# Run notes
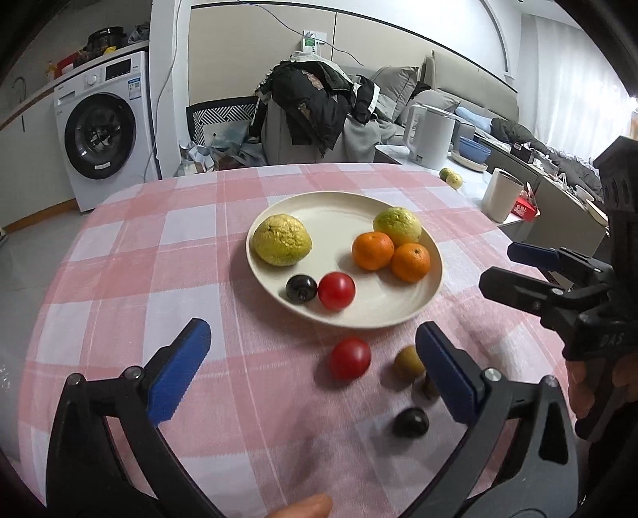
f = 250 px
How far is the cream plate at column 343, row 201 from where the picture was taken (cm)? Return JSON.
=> {"answer_cm": 37.4}
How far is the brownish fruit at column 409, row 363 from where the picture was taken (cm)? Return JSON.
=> {"answer_cm": 17.8}
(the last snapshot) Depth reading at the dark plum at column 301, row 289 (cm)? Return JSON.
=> {"answer_cm": 23.1}
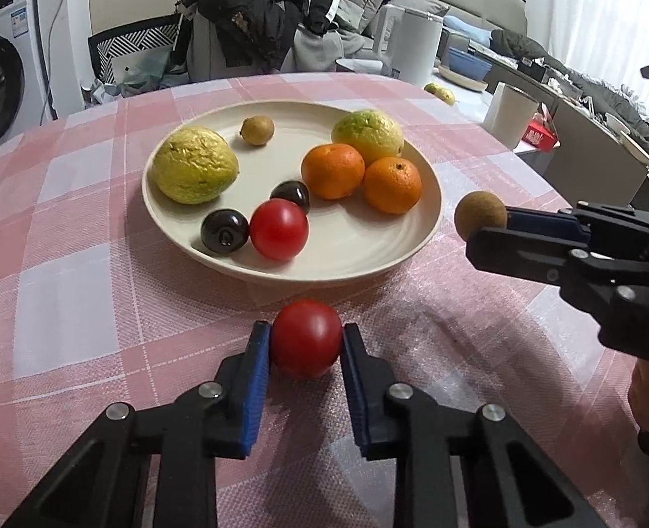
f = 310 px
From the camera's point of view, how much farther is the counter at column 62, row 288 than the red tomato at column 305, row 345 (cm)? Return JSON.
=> {"answer_cm": 2.8}
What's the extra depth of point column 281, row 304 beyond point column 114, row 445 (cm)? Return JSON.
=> {"answer_cm": 13.0}
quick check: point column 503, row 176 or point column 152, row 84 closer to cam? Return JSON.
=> {"answer": "point column 503, row 176"}
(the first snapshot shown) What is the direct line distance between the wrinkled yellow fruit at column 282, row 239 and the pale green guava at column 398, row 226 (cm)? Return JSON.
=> {"answer_cm": 14.0}
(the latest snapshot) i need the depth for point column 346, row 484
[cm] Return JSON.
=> {"answer_cm": 12.2}
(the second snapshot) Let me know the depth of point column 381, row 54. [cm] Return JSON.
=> {"answer_cm": 84.1}
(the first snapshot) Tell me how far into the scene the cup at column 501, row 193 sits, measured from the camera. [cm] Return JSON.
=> {"answer_cm": 61.1}
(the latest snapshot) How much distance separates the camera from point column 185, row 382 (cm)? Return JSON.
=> {"answer_cm": 14.2}
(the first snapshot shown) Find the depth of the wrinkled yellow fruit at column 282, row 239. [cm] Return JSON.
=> {"answer_cm": 24.8}
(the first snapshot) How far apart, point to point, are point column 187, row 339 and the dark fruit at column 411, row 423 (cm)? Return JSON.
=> {"answer_cm": 16.5}
